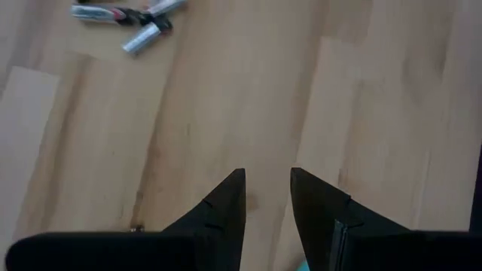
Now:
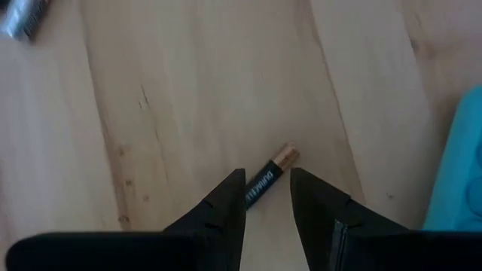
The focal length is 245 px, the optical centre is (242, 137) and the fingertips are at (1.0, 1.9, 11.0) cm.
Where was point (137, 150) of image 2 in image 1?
[167, 159]
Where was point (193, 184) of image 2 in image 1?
[193, 194]
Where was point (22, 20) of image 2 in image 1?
[138, 46]
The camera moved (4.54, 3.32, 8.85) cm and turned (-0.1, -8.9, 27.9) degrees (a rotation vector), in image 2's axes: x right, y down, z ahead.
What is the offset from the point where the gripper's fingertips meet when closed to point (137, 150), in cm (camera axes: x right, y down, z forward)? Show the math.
Same point in image 1: (167, 159)
Lens distortion: small
With the camera's turn undone = (167, 159) rotated by (0.1, 8.9, -27.9) degrees = (224, 181)
Shift in x = 224 − 137 = 87 px
Pixels from centre = 224 − 242 = -18 px
Depth = (focal length × move right − pixels from centre × move ahead) ÷ shift = (245 × 4.54 − (-18) × 8.85) ÷ 87 = (1112.3 − (-159.3)) ÷ 87 = 1271.6 ÷ 87 = 14.6 cm
Right of the camera = (x − centre x) × depth ÷ focal length = (137 − 242) × 14.6 ÷ 245 = -6.3 cm
Down from the camera = (y − centre y) × depth ÷ focal length = (150 − 137) × 14.6 ÷ 245 = 0.8 cm
Offset = (right, down, depth) − fingertips = (-6.3, 0.8, 14.6) − (1.0, 1.9, 11.0) = (-7.3, -1.1, 3.6) cm
Would closing now pinch that exact spot? no
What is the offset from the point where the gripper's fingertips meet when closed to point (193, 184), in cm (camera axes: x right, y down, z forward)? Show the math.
Same point in image 1: (193, 194)
Lens distortion: small
With the camera's turn undone = (193, 194) rotated by (0.1, 8.9, -27.9) degrees = (262, 200)
Shift in x = 262 − 193 = 69 px
Pixels from centre = 262 − 242 = 20 px
Depth = (focal length × move right − pixels from centre × move ahead) ÷ shift = (245 × 4.54 − 20 × 8.85) ÷ 69 = (1112.3 − 177) ÷ 69 = 935.3 ÷ 69 = 13.6 cm
Right of the camera = (x − centre x) × depth ÷ focal length = (193 − 242) × 13.6 ÷ 245 = -2.7 cm
Down from the camera = (y − centre y) × depth ÷ focal length = (184 − 137) × 13.6 ÷ 245 = 2.6 cm
Offset = (right, down, depth) − fingertips = (-2.7, 2.6, 13.6) − (1.0, 1.9, 11.0) = (-3.7, 0.7, 2.6) cm
Would closing now pinch that exact spot? no
